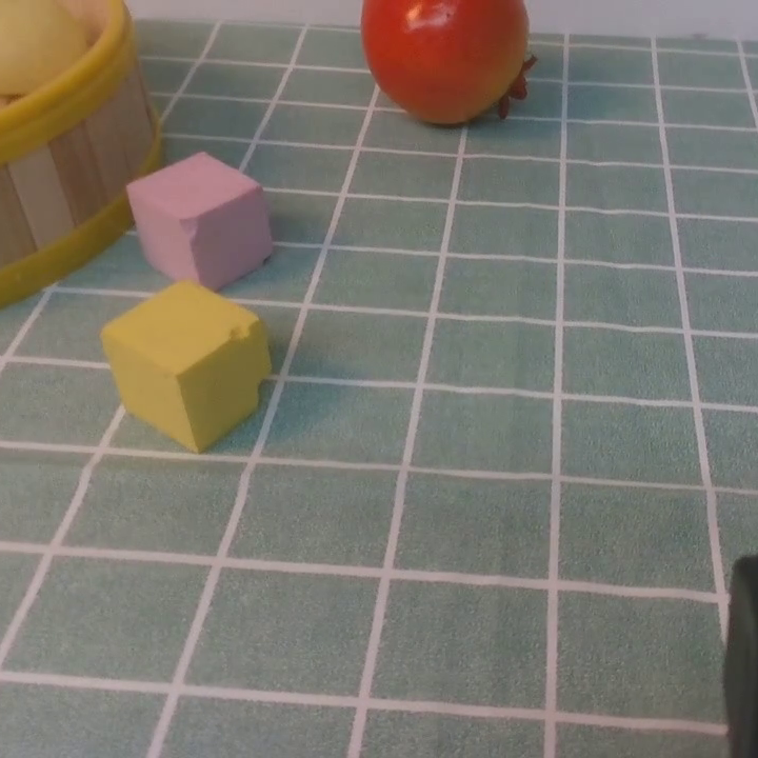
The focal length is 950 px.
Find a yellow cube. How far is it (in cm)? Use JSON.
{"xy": [185, 343], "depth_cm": 29.5}
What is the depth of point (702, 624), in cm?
26.8
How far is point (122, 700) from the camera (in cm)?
24.6
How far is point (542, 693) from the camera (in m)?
0.252
